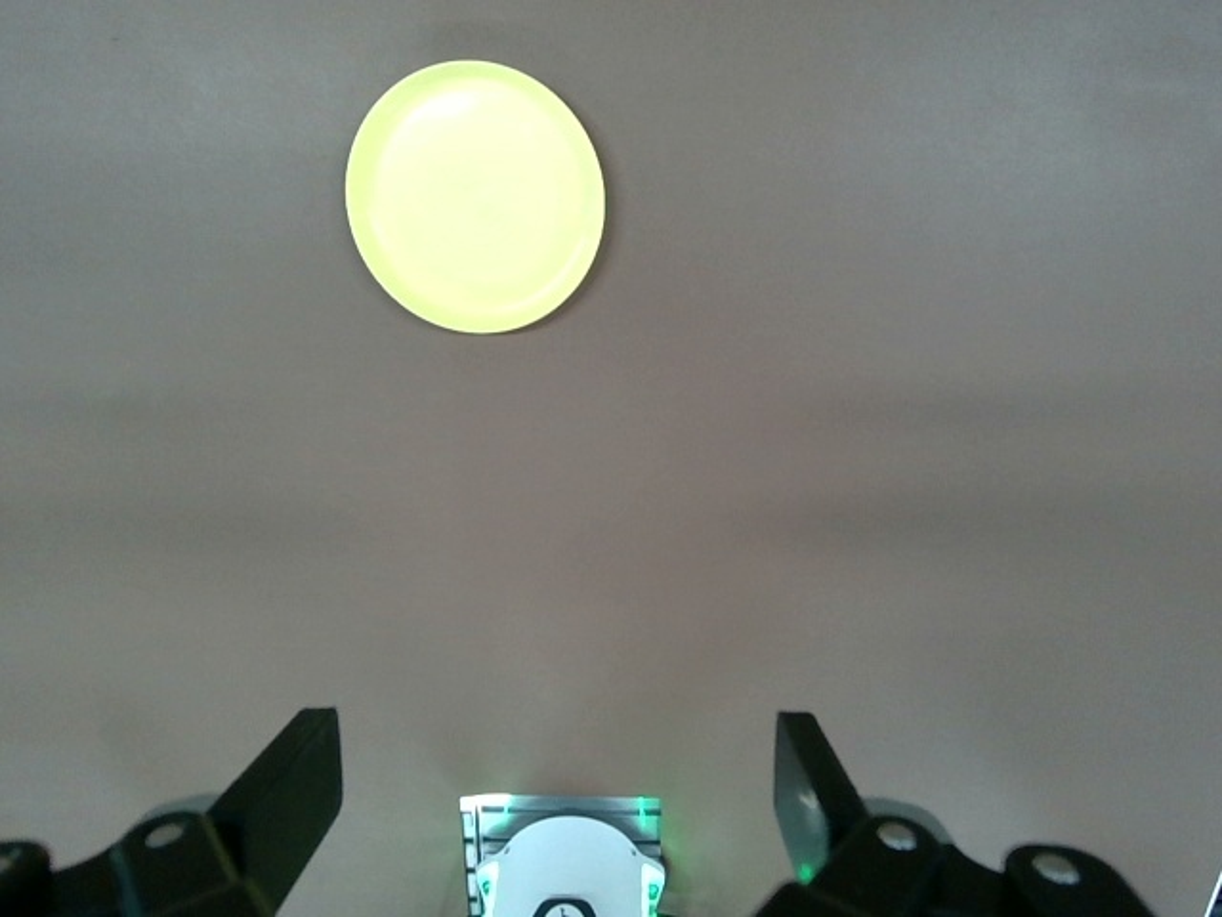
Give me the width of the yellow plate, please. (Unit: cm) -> 18.6 centimeters
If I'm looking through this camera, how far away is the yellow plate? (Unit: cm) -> 53.9 centimeters
